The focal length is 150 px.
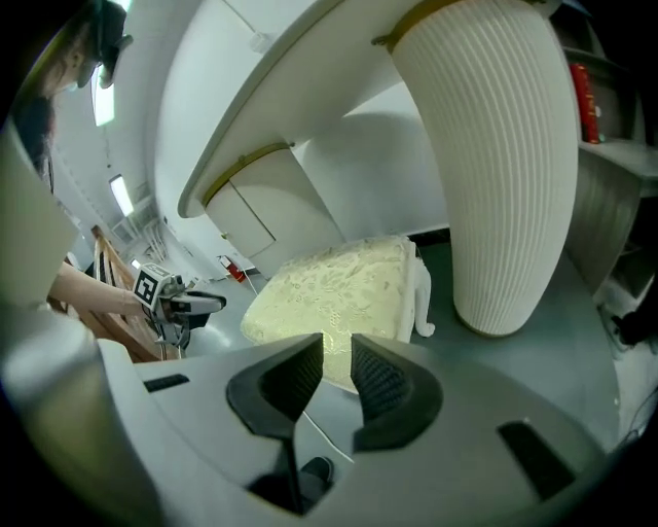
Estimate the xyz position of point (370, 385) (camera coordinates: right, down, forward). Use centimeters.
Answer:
(2.6, 8.1, 8.2)

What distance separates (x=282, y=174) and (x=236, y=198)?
14.7cm

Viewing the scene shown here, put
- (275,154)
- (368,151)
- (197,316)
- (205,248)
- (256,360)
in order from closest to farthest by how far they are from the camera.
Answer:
(256,360) → (197,316) → (275,154) → (368,151) → (205,248)

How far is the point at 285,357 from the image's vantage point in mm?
73

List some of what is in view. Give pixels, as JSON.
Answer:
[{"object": "stool", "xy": [329, 288]}, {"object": "ribbed white leg", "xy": [492, 174]}]

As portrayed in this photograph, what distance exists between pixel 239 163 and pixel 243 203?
0.366 feet

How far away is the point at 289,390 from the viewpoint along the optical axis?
0.073 m

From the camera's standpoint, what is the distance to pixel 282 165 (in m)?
0.404

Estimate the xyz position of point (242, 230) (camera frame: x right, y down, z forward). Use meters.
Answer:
(-0.275, -0.092, 0.439)

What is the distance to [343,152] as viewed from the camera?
61.1cm

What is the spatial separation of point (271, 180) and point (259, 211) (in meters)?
0.097

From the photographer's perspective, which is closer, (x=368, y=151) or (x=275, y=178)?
(x=275, y=178)

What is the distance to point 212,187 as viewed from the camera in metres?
0.338

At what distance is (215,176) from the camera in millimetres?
307

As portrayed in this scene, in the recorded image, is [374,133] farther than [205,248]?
No

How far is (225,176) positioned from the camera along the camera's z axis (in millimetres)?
330

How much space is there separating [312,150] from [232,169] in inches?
17.50

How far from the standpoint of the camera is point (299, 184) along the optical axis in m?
0.465
